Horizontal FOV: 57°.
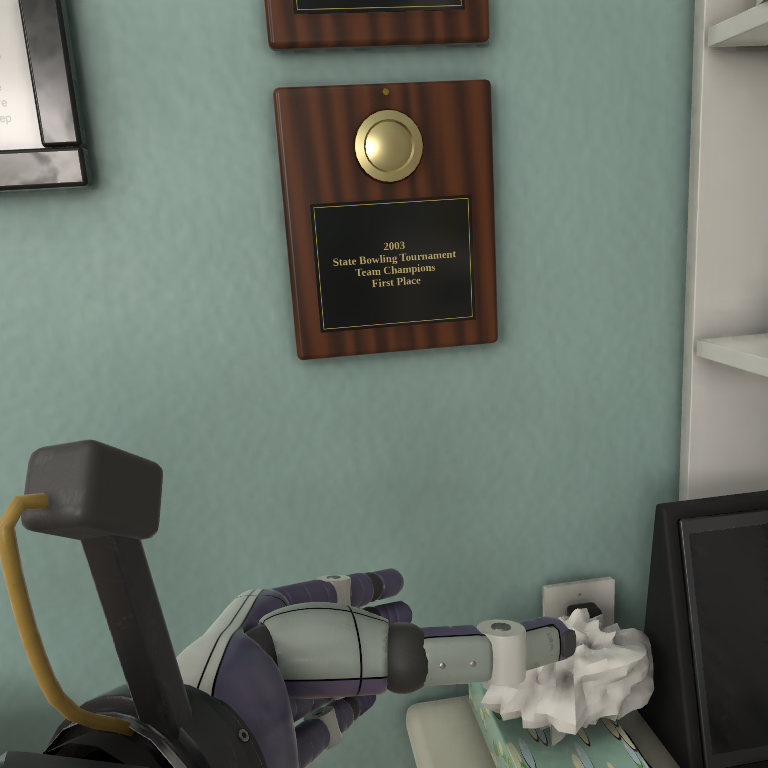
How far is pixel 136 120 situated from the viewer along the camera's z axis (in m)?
0.645

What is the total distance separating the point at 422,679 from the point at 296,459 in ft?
1.687

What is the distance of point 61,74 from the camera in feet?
1.991

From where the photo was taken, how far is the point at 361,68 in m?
0.664

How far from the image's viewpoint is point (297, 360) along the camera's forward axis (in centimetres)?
71.4

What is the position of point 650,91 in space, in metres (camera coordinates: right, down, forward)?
(0.267, -0.293, 0.709)

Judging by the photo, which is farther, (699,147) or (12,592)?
(699,147)

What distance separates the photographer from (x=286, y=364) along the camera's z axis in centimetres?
71.3

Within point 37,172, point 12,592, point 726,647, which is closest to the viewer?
point 12,592

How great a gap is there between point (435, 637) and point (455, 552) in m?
0.562

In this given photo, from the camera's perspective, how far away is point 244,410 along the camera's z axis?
0.717 m

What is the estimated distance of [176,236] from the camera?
67.2 cm

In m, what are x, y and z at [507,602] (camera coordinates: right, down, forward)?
(0.141, 0.250, 0.809)

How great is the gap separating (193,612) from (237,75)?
0.542 metres

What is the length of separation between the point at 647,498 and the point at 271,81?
596 millimetres

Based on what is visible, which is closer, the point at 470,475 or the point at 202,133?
the point at 202,133

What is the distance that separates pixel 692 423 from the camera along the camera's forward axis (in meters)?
0.773

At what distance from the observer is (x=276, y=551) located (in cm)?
75.4

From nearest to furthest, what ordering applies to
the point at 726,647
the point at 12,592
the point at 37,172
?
1. the point at 12,592
2. the point at 37,172
3. the point at 726,647

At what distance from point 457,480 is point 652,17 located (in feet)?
1.654

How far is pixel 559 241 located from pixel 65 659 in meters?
0.676

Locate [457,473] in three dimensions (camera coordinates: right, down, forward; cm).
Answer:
(8.0, 9.7, 76.6)

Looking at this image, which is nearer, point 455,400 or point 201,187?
point 201,187
